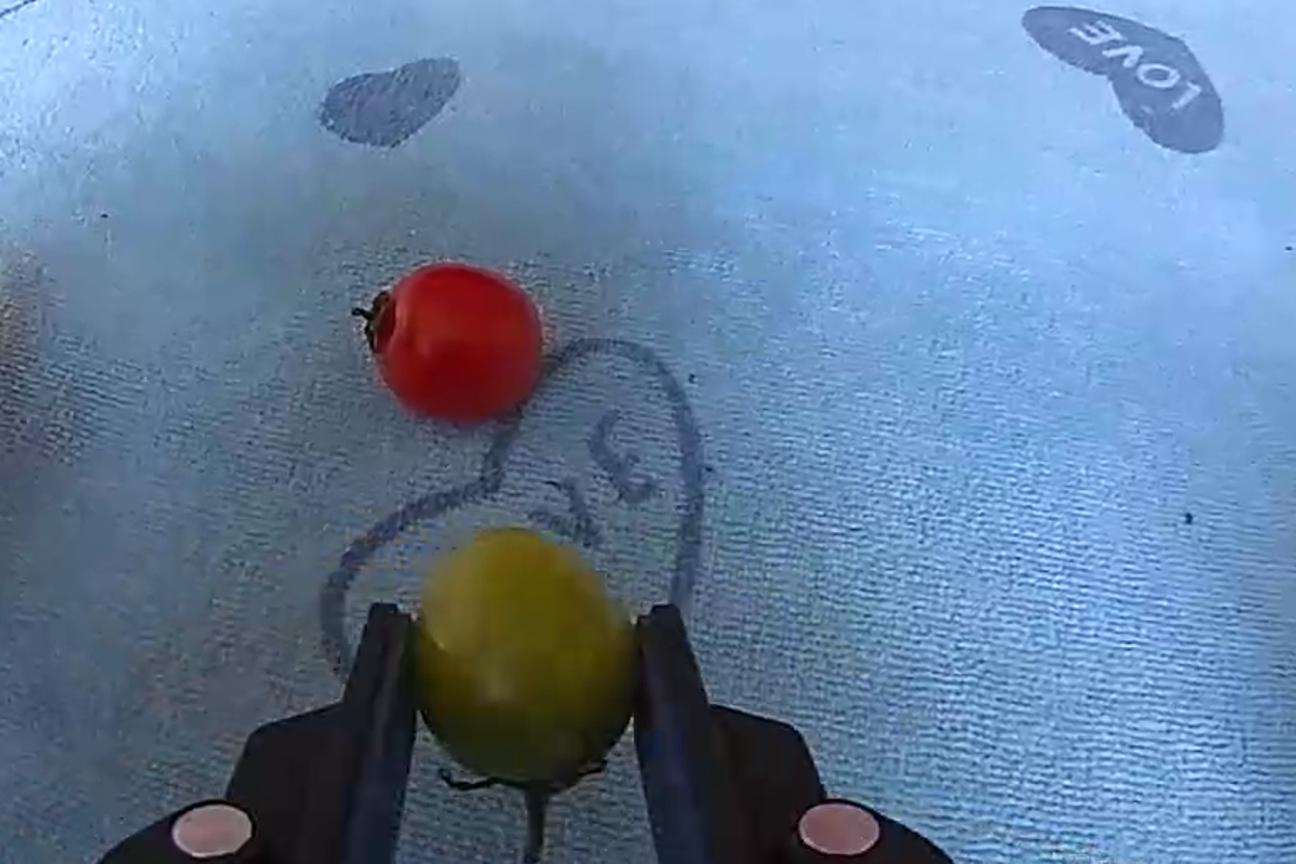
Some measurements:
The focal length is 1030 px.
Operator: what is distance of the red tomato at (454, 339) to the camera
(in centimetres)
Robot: Roughly 17.5 cm from the viewpoint.
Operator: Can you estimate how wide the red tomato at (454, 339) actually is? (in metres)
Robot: My estimate is 0.030 m.
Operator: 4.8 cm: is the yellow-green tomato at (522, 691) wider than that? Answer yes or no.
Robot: No
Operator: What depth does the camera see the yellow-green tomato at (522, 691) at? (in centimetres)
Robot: 10.7 cm, roughly.
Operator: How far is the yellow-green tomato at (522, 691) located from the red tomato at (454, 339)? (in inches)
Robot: Somewhere around 3.1 in.
